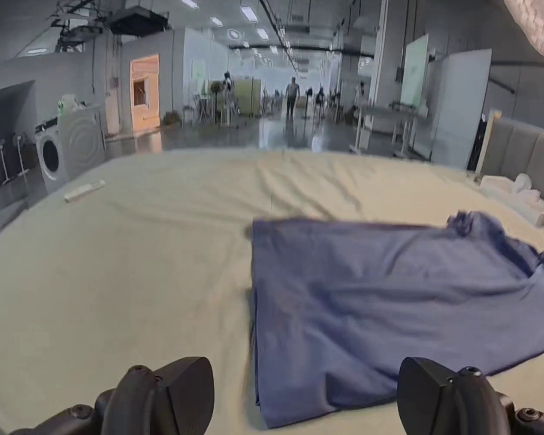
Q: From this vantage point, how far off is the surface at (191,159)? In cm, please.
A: 90.2cm
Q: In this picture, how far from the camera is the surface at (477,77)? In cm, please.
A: 185.5cm
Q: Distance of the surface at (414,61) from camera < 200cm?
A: No
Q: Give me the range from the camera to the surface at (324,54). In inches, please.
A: 231.4in
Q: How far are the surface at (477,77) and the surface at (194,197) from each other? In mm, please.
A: 3247mm
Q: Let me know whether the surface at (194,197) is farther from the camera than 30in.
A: No
